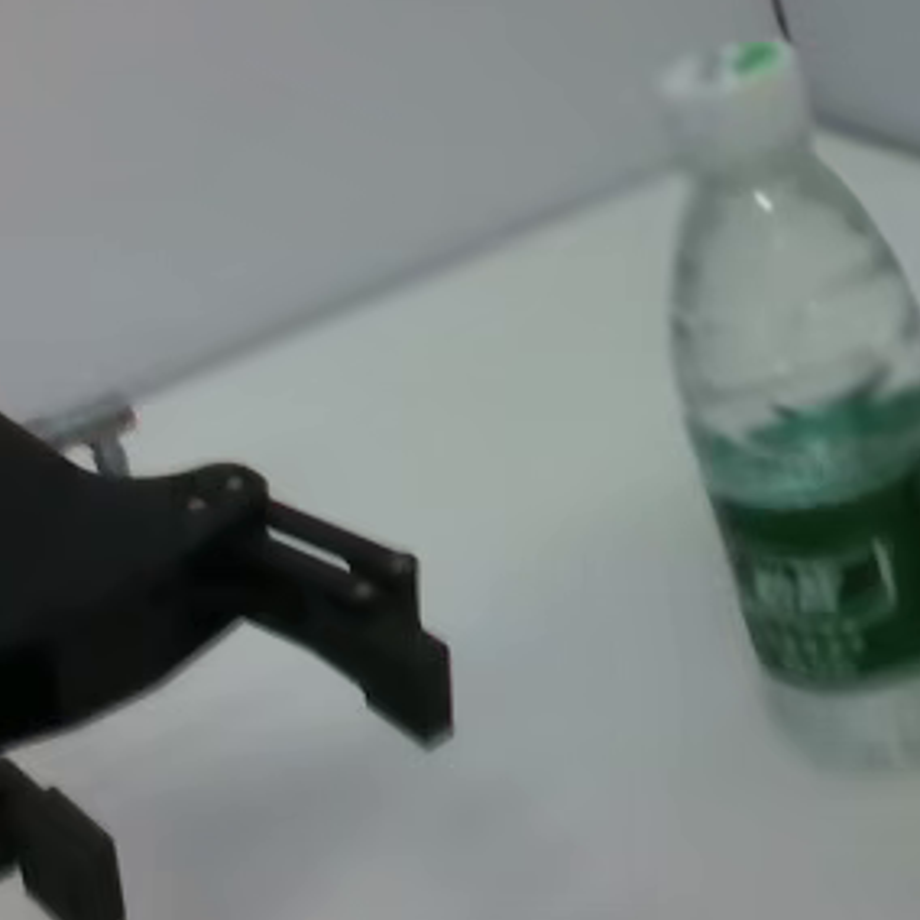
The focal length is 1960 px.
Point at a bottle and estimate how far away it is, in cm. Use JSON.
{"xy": [808, 380], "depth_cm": 42.9}
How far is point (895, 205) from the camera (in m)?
0.81
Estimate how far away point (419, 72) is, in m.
0.86
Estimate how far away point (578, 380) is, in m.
0.74
